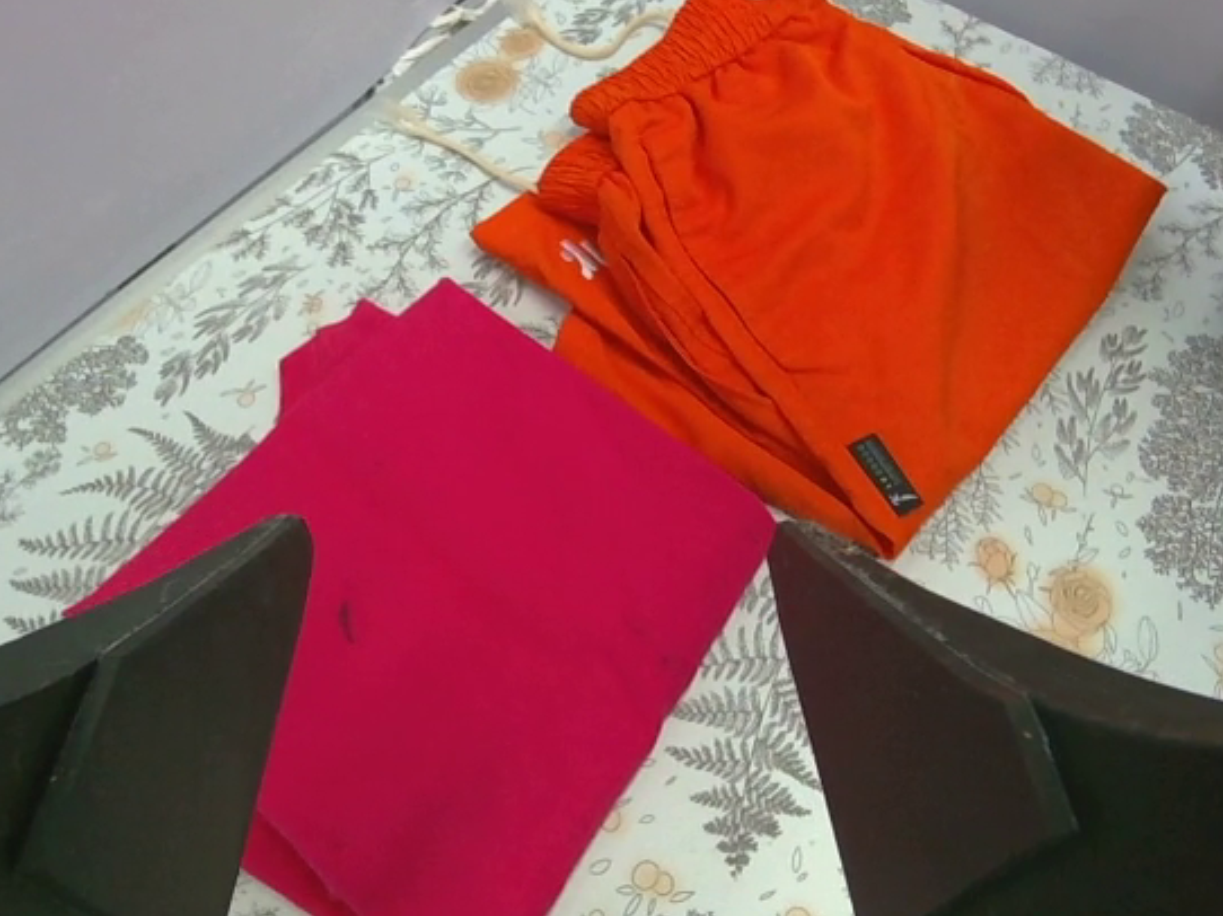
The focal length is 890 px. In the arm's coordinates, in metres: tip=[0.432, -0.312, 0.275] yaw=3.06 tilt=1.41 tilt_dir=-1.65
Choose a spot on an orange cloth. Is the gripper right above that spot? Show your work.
Orange cloth: pixel (858, 222)
Where the gripper would land: (545, 776)
Gap right in the image ~ 0.156 m
Gap up in the image ~ 0.260 m
Image right, in the arm's axes = (cos(yaw), sin(yaw)) = (cos(3.06), sin(3.06)) = (-0.997, 0.082)
Image up, in the arm's axes = (-sin(yaw), cos(yaw)) = (-0.082, -0.997)
Move = gap right * image right + gap up * image up = 0.156 * (-0.997, 0.082) + 0.260 * (-0.082, -0.997) = (-0.177, -0.246) m
Goal = tip + move = (0.432, -0.312) + (-0.177, -0.246) = (0.255, -0.558) m
Length of the move = sqrt((-0.177)**2 + (-0.246)**2) = 0.303 m
Lined up (within 0.02 m)? 0.303 >= 0.02, so no
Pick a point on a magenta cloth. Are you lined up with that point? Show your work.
Magenta cloth: pixel (474, 605)
Where the gripper would land: (545, 776)
Gap right in the image ~ -0.031 m
Gap up in the image ~ 0.069 m
Image right, in the arm's axes = (cos(yaw), sin(yaw)) = (cos(3.06), sin(3.06)) = (-0.997, 0.082)
Image up, in the arm's axes = (-sin(yaw), cos(yaw)) = (-0.082, -0.997)
Move = gap right * image right + gap up * image up = -0.031 * (-0.997, 0.082) + 0.069 * (-0.082, -0.997) = (0.025, -0.071) m
Goal = tip + move = (0.432, -0.312) + (0.025, -0.071) = (0.457, -0.383) m
Length of the move = sqrt(0.025**2 + (-0.071)**2) = 0.075 m
Lined up (within 0.02 m)? 0.075 >= 0.02, so no
